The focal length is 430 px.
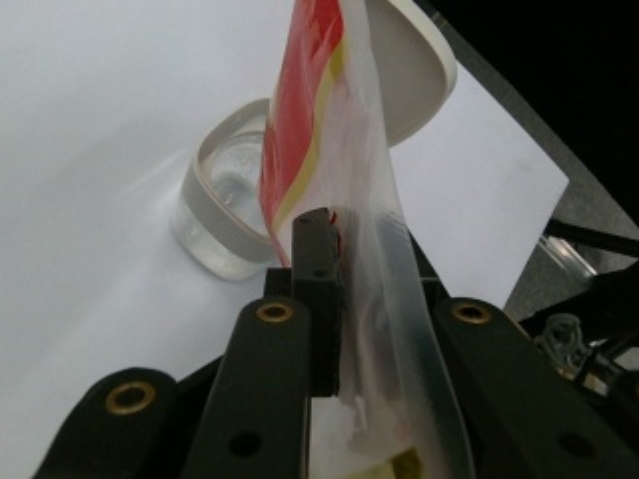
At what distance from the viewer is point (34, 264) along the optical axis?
0.830 feet

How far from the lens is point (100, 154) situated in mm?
287

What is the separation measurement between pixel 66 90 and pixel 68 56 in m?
0.028

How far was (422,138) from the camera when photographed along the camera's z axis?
40.9 cm

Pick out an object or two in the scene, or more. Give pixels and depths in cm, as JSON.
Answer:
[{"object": "container", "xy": [210, 212], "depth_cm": 21.6}]

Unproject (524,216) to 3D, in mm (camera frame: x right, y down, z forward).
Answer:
(203, -23, 438)

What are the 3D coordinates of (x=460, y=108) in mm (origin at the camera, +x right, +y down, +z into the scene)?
(140, -131, 438)

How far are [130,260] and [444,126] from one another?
1.019 ft

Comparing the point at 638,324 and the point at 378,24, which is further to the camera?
the point at 638,324

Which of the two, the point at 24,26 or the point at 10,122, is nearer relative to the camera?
the point at 10,122

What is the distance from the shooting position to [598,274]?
139.5 cm

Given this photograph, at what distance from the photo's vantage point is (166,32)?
0.332 m

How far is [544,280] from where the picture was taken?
1.357 meters

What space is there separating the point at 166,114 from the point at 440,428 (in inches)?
12.09

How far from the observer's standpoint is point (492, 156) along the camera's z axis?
0.439m

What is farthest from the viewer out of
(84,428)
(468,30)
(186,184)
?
(468,30)

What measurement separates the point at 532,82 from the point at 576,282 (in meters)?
0.679

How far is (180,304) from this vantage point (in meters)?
0.281
